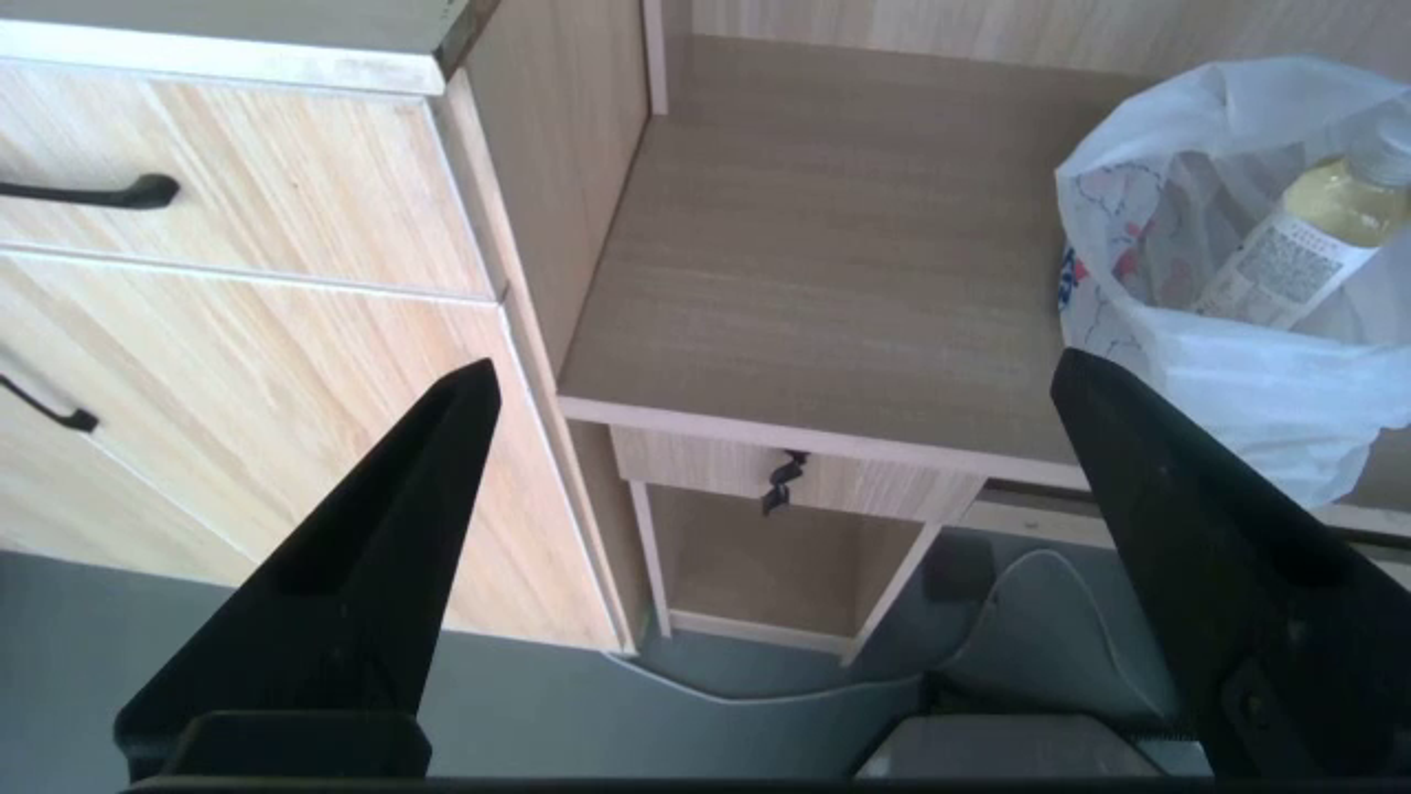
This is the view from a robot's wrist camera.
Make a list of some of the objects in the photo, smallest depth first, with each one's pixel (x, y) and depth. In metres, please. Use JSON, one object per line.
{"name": "clear plastic bottle", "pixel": [1337, 215], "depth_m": 0.436}
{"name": "light wooden cabinet", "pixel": [816, 336], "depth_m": 0.549}
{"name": "light wooden cabinet", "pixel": [243, 402], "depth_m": 0.566}
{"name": "white plastic bag", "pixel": [1165, 190], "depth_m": 0.608}
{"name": "light wooden cabinet", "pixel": [62, 497], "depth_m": 0.877}

